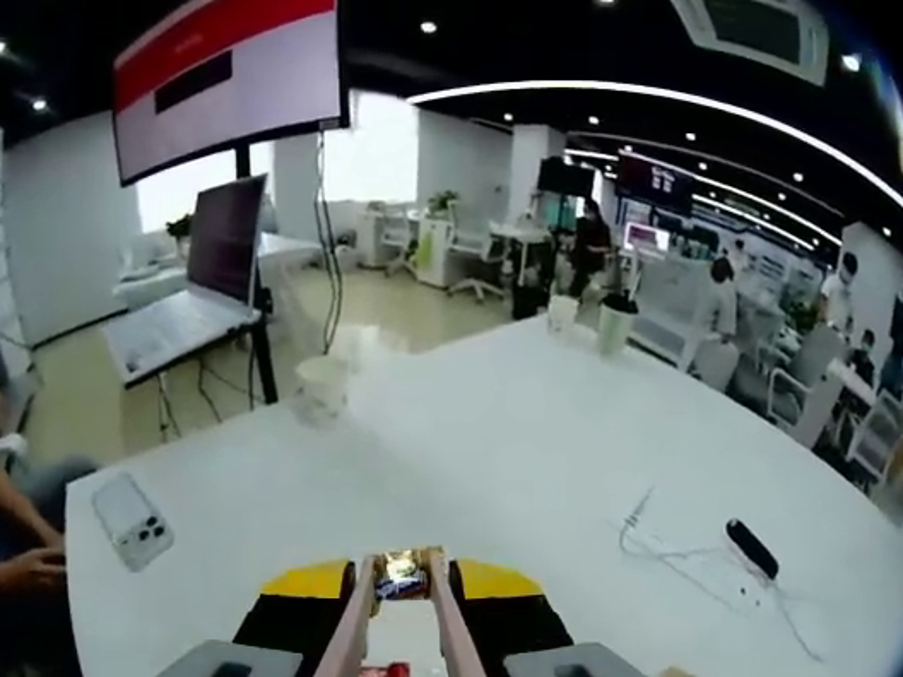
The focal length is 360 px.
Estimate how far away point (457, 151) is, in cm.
491.3
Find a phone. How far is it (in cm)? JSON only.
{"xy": [141, 534], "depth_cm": 30.1}
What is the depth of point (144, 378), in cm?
44.2
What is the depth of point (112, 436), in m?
1.59
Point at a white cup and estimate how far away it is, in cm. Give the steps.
Location: (322, 375)
Edges: (319, 423), (323, 357)
Size in the image = √((323 − 319)² + (423 − 357)²) = 66 px
Actual size ≈ 9.3 cm
Depth = focal length × actual size / size in the image = 360 × 9.3 / 66 = 50.7 cm
